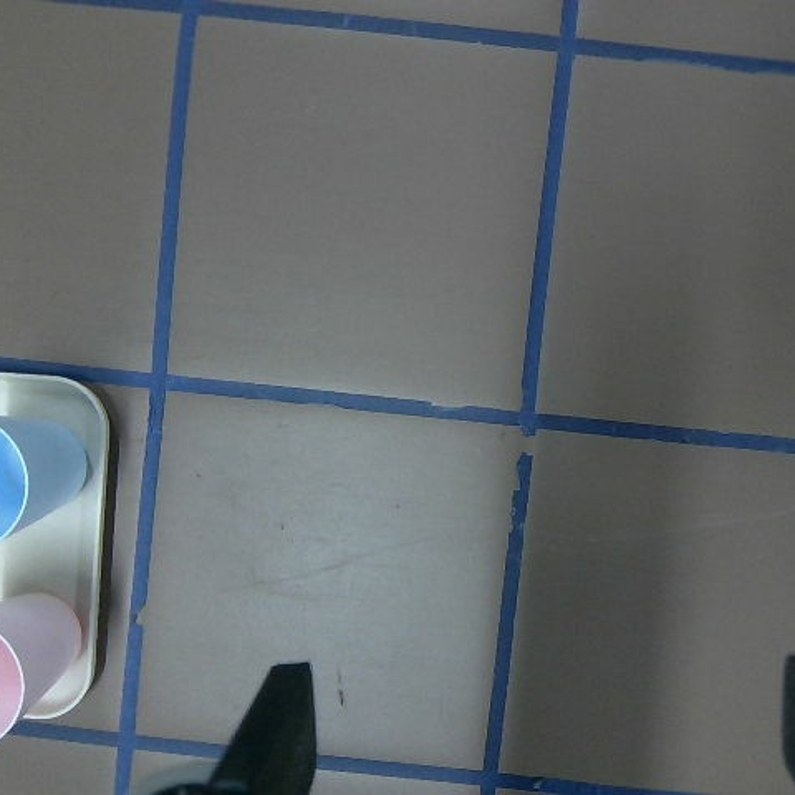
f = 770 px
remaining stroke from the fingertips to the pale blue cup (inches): 10.5
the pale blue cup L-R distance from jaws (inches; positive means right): -10.4
